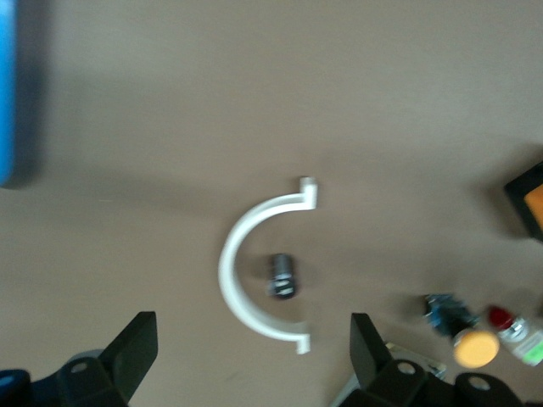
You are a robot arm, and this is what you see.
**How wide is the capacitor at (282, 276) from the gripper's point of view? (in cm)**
2.5 cm

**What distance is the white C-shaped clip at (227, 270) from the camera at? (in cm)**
33.4 cm

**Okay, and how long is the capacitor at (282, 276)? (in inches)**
1.9 in

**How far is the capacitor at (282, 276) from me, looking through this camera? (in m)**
0.313 m

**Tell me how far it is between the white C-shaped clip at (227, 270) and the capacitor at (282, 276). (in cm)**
5.9 cm

